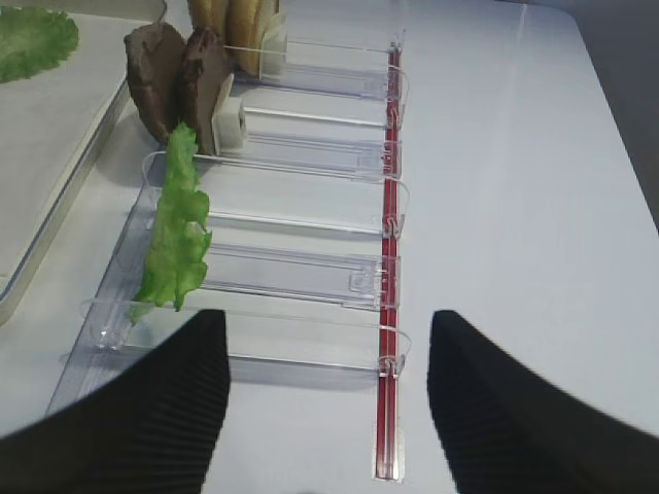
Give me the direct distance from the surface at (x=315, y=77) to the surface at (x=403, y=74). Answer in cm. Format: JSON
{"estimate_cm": 8.4}
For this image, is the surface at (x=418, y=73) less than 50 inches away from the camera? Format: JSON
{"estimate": true}
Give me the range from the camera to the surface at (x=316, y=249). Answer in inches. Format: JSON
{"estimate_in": 13.5}
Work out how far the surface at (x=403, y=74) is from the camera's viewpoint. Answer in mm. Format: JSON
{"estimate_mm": 478}
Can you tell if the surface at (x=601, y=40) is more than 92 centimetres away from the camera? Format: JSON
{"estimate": false}
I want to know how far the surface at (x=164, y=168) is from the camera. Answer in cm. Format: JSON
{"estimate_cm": 36.5}
